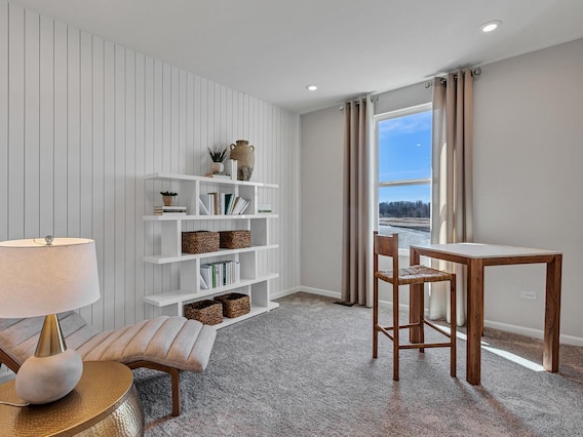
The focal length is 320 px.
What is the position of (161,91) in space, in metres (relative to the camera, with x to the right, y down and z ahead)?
(-1.21, -1.18, 2.97)

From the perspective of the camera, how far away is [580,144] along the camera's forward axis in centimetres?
256

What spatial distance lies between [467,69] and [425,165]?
0.99 m

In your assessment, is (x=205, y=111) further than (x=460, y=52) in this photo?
Yes

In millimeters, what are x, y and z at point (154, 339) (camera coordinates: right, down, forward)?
(-805, 709, 1882)

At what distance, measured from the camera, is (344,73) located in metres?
3.21

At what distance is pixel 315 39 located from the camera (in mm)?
2585

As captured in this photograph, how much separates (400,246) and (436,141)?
1.24m

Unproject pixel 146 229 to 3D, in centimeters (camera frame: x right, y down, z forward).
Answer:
(-130, 10, 286)

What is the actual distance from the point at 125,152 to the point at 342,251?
264 cm

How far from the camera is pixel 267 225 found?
3.67 metres

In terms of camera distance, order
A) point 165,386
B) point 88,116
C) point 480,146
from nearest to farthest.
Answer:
point 165,386 < point 88,116 < point 480,146

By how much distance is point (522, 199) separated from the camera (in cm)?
283

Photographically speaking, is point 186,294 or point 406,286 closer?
point 186,294

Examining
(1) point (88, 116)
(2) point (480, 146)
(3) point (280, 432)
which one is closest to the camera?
(3) point (280, 432)

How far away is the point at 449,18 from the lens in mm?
2305

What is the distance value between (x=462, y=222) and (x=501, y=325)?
1.01 m

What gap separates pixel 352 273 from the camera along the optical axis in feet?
12.7

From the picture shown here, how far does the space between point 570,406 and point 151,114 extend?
12.0ft

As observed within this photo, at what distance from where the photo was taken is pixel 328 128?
4217mm

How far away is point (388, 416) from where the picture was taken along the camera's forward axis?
1.71 meters

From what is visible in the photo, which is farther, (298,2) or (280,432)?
(298,2)

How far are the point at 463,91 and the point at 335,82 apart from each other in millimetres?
1265
